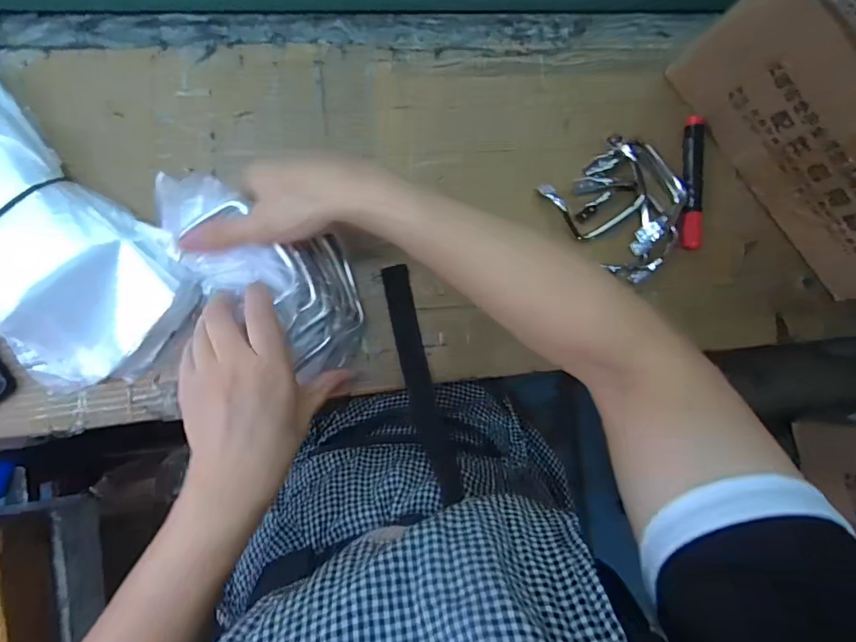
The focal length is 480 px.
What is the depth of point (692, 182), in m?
0.48
